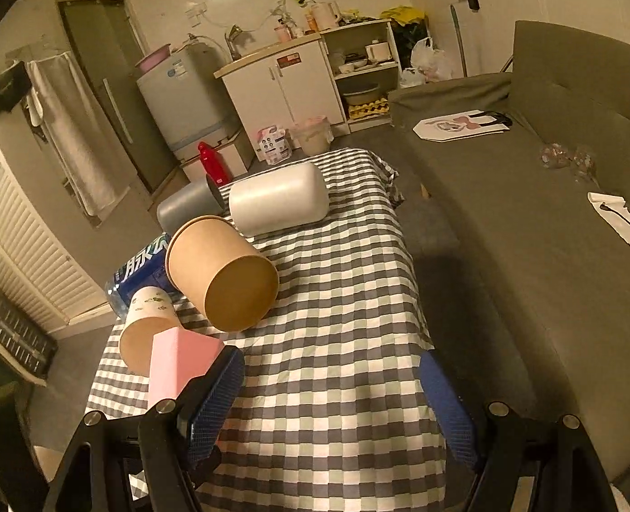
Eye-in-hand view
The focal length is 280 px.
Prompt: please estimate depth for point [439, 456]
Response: roughly 0.126 m

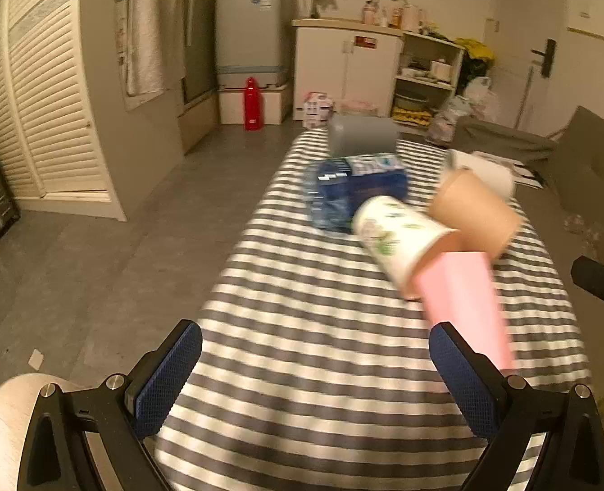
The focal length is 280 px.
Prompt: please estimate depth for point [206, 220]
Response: roughly 1.096 m

